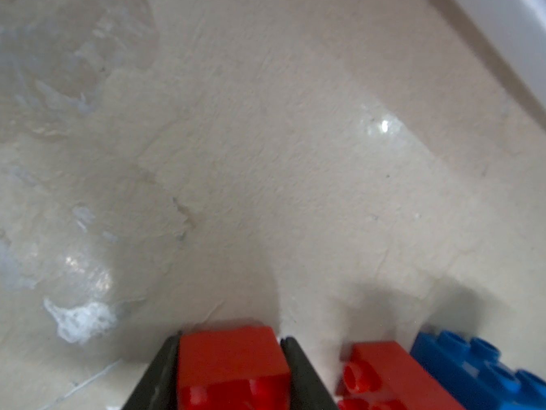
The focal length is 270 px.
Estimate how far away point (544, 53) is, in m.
0.06
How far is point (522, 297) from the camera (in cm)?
11.9
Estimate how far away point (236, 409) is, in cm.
7.3
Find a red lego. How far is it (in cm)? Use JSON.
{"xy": [234, 369], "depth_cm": 7.7}
